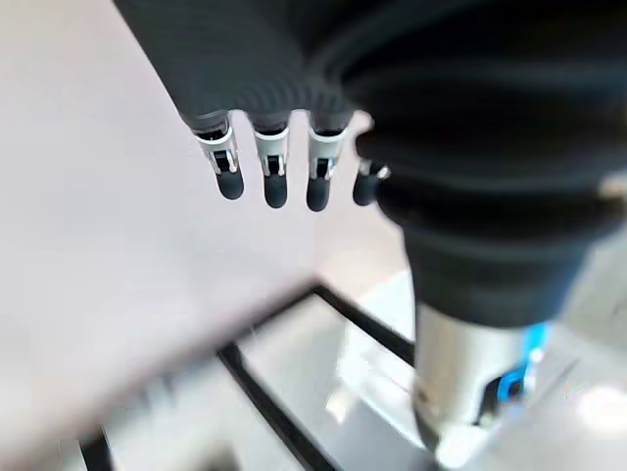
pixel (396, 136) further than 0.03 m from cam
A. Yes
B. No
A

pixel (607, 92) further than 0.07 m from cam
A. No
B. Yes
A

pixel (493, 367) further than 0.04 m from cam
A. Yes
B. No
A

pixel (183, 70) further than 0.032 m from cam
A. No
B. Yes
B

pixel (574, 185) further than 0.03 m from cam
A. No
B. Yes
B

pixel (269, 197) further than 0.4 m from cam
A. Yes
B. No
B

